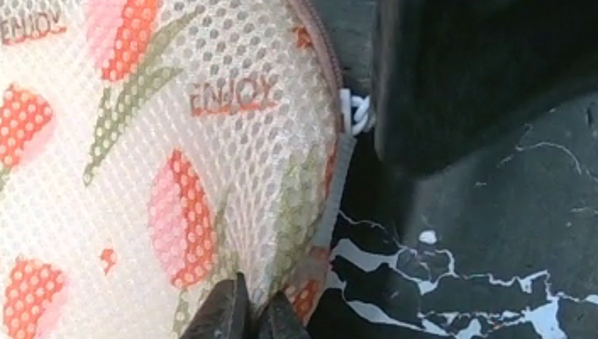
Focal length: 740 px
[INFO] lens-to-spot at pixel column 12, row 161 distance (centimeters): 18.1
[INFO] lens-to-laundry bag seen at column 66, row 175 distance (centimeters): 17.5
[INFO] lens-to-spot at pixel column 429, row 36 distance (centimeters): 9.6
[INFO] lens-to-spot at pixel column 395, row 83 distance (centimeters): 10.4
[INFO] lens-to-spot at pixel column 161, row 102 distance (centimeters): 16.0
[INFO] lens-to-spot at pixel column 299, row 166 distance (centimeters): 13.7
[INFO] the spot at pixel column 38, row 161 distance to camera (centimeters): 17.9
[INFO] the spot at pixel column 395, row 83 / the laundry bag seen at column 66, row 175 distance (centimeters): 10.1
